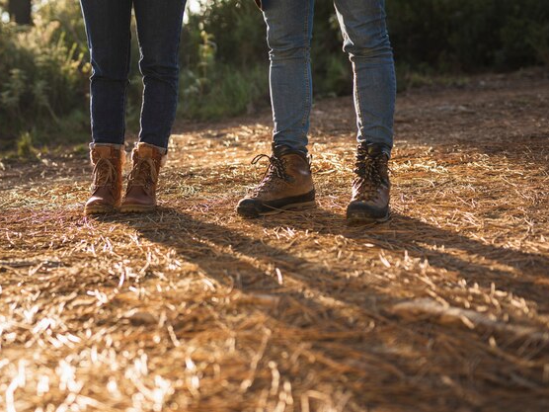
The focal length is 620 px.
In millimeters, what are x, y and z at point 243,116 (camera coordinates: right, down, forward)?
(-317, -914, 6324)

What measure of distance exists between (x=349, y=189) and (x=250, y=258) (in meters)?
1.05

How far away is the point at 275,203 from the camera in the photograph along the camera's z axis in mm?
2325

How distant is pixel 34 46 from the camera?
6.59 metres

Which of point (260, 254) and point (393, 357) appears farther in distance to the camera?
point (260, 254)

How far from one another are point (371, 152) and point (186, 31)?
600 cm

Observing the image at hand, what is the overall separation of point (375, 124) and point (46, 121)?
15.4ft

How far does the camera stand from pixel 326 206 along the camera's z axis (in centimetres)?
243

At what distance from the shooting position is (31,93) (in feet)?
20.3

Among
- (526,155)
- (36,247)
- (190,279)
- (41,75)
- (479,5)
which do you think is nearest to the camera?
(190,279)

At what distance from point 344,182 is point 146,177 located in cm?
93

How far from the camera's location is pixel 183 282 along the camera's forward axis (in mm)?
1615

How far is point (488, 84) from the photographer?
689 cm

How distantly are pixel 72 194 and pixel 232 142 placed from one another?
1747 mm

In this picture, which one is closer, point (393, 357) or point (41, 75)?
point (393, 357)

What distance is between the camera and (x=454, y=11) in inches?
321

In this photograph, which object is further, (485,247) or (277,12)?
(277,12)

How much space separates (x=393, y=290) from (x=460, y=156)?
6.24 ft

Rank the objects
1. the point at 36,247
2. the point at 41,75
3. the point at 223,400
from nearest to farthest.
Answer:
the point at 223,400, the point at 36,247, the point at 41,75

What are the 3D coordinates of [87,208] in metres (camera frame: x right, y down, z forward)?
(-0.74, 0.01, 2.45)

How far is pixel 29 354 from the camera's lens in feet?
4.14

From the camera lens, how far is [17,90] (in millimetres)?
5973

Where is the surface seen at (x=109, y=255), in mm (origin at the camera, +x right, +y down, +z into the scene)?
(-504, 150, 1885)
